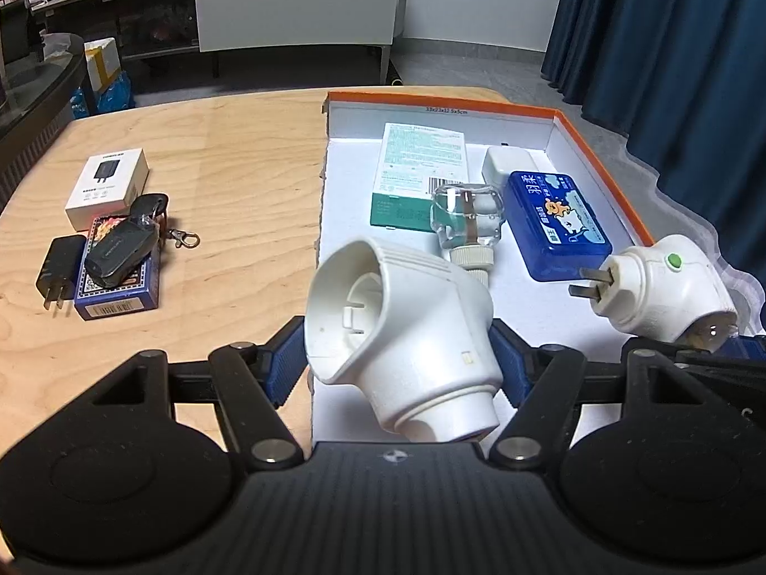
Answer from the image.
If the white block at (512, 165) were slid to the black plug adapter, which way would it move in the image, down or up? down
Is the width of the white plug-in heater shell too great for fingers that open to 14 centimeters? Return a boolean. False
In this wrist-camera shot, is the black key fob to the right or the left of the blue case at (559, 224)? left
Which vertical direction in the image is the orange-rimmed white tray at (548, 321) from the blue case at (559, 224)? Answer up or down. down
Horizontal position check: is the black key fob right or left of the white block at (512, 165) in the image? left
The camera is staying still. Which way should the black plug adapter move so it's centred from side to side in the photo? right
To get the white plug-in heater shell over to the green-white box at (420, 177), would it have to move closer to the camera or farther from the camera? farther
